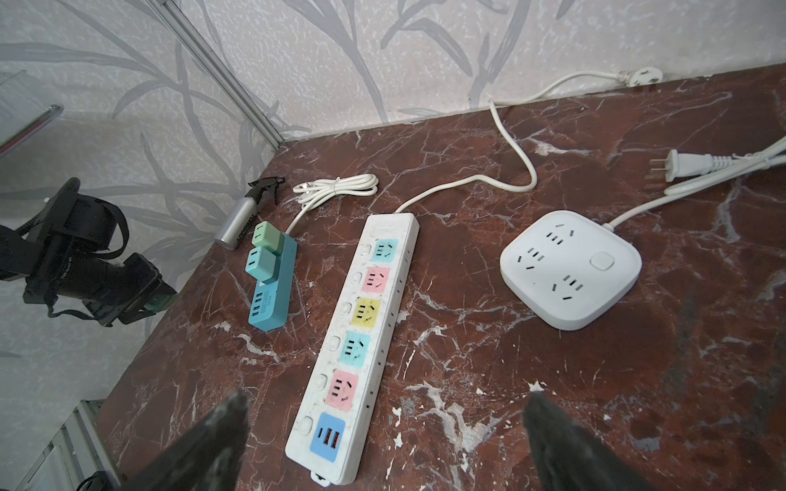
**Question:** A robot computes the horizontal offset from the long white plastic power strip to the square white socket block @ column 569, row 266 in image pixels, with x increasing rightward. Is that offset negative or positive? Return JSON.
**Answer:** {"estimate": "positive"}

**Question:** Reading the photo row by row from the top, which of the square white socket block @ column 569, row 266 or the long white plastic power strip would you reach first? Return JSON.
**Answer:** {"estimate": "the square white socket block"}

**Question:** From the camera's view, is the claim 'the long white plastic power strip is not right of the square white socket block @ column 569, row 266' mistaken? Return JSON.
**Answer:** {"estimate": "no"}

